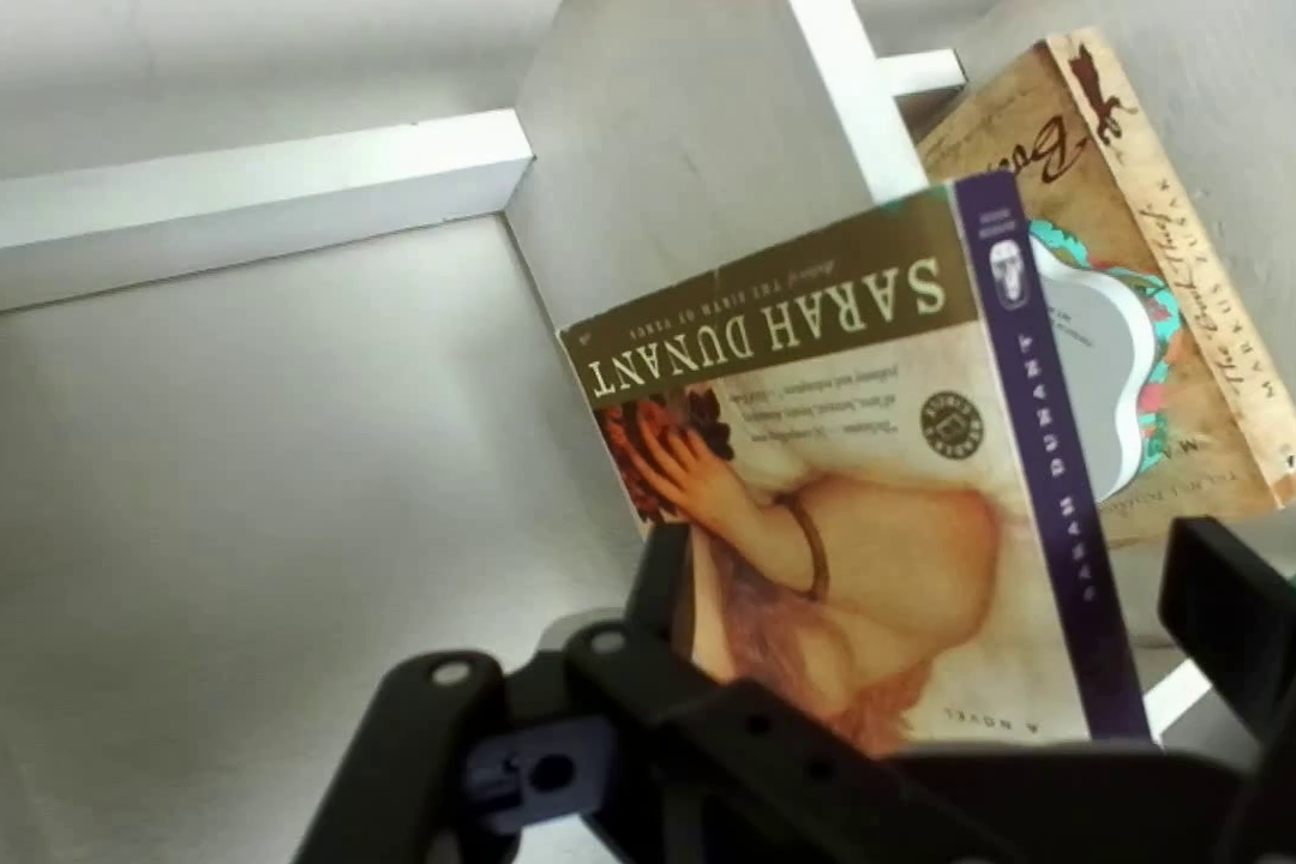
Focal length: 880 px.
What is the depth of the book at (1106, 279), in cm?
34.7
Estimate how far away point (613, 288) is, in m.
0.303
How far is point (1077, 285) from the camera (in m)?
0.315
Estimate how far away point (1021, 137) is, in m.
0.359
